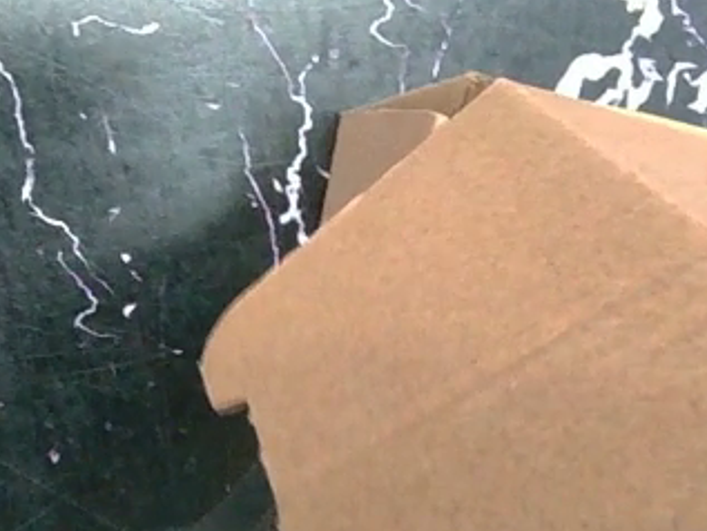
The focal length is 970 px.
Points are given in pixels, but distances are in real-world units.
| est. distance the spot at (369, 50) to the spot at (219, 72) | 0.026 m |
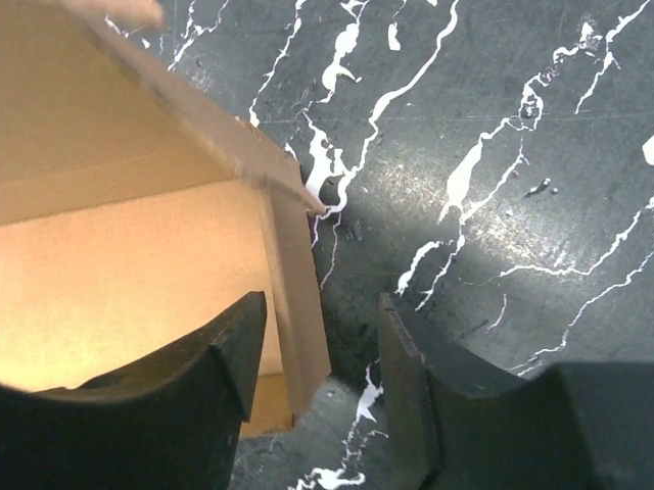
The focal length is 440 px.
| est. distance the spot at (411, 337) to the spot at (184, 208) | 0.138 m |
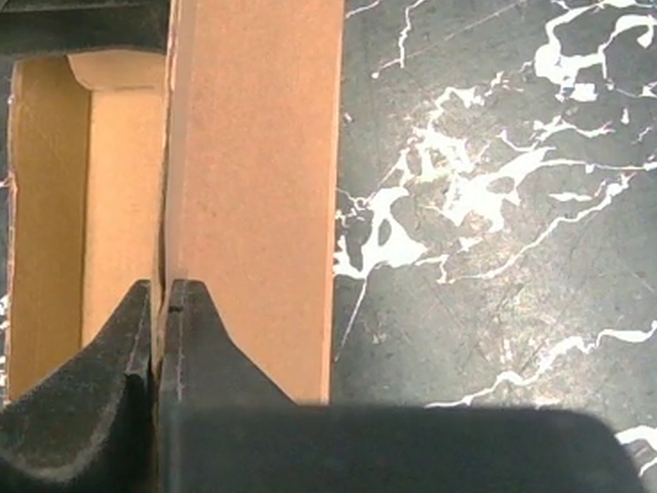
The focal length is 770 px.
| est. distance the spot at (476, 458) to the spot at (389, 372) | 0.252 m |
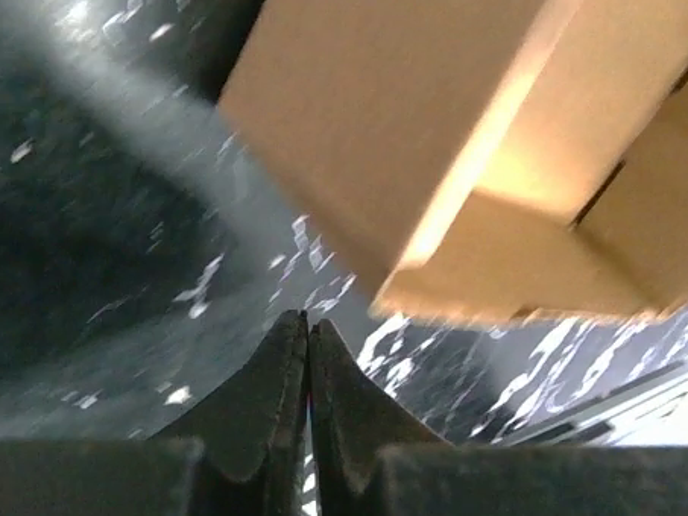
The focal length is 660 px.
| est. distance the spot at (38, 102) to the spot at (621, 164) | 0.211 m |
